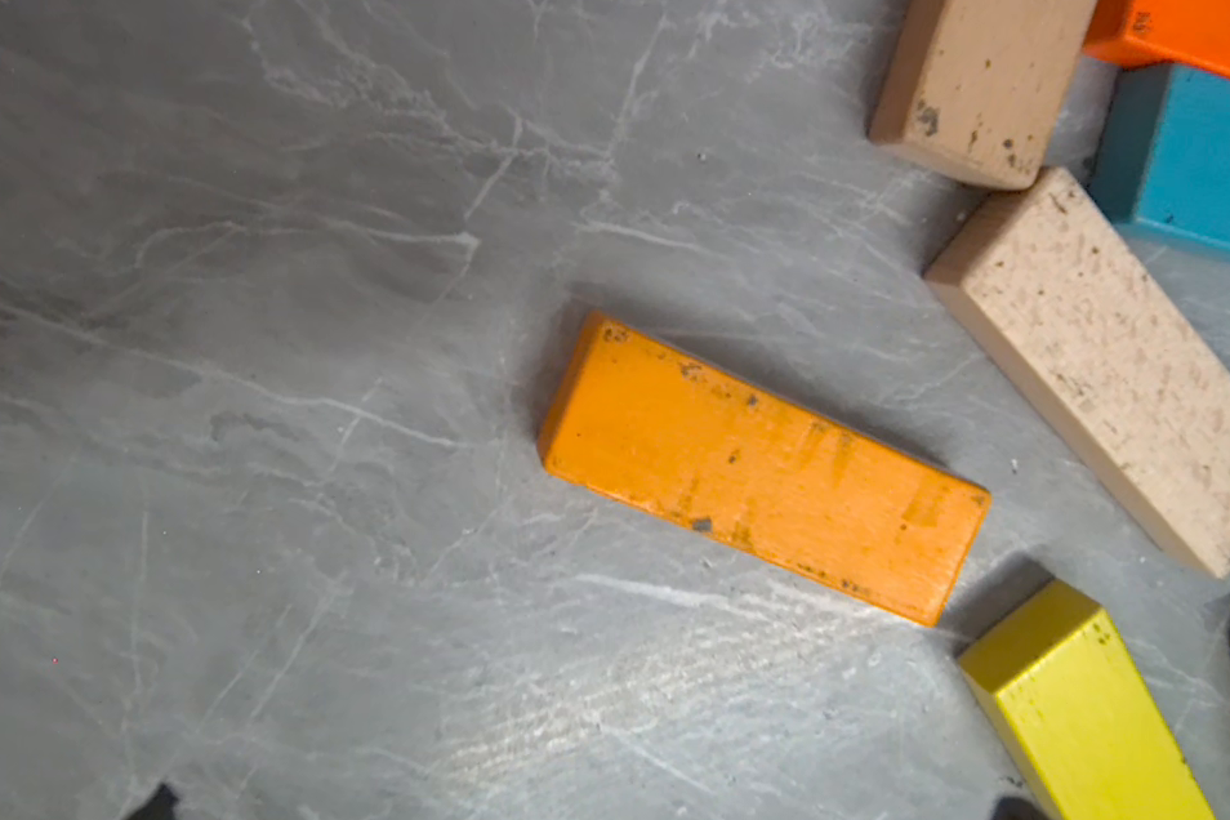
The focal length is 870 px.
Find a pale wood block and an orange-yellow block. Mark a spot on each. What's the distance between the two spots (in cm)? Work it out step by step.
Pale wood block: pixel (1043, 284), depth ≈ 16.5 cm
Orange-yellow block: pixel (664, 433), depth ≈ 15.7 cm
Offset across the image ≈ 7.7 cm
Depth offset = 16.5 − 15.7 = 0.8 cm
Total distance = √(offset across the image² + depth offset²) = √(7.7² + 0.8²) = 7.7 cm
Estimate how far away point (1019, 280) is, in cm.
16.4
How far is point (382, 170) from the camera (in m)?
0.156
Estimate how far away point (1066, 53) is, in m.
0.159
